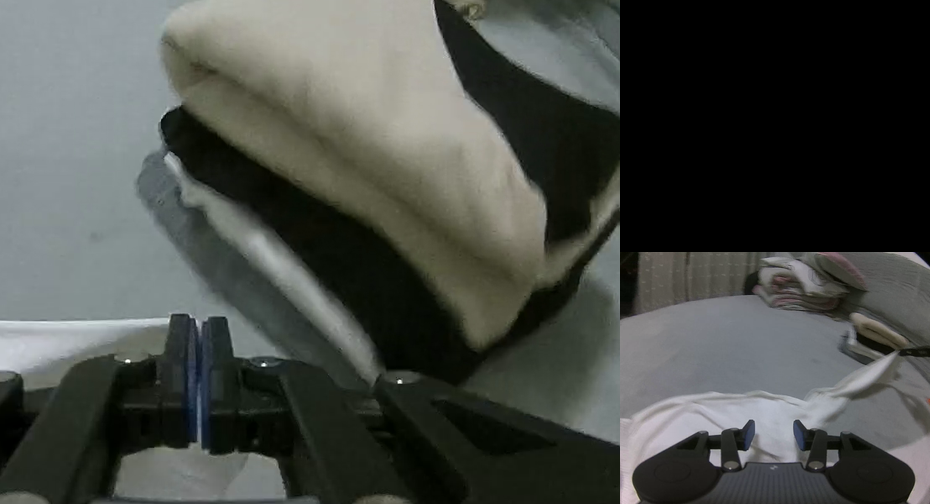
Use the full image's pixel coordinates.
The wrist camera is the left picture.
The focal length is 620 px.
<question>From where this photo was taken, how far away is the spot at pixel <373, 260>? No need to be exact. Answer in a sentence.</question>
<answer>Relative to the camera, the spot at pixel <373, 260> sits at a depth of 0.23 m.</answer>
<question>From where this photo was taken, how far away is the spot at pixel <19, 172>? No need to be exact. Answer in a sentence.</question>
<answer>Relative to the camera, the spot at pixel <19, 172> sits at a depth of 0.34 m.</answer>
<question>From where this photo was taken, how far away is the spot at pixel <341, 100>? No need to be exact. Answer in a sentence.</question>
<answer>Relative to the camera, the spot at pixel <341, 100> sits at a depth of 0.21 m.</answer>
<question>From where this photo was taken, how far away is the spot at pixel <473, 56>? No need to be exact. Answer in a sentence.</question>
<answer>Relative to the camera, the spot at pixel <473, 56> sits at a depth of 0.26 m.</answer>
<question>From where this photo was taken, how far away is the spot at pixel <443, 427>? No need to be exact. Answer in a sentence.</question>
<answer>Relative to the camera, the spot at pixel <443, 427> sits at a depth of 0.08 m.</answer>
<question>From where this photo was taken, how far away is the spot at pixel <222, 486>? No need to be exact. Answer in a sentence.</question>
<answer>Relative to the camera, the spot at pixel <222, 486> sits at a depth of 0.22 m.</answer>
